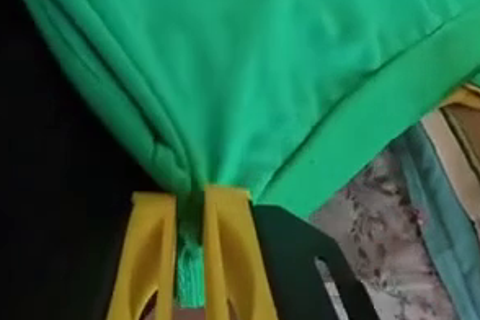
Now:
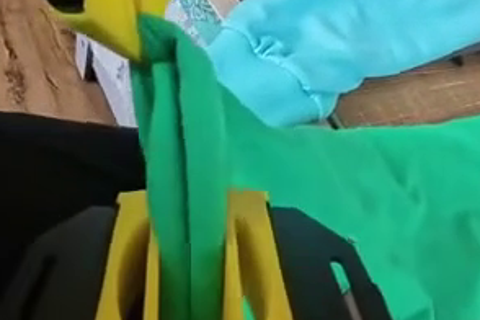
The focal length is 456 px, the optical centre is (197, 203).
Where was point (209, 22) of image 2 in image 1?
out of view
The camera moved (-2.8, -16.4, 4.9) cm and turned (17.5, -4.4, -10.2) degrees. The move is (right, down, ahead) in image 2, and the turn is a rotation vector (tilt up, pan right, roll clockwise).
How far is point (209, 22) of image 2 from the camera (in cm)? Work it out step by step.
In image 1: out of view, so can't triangulate
Estimated depth ≈ 42.1 cm
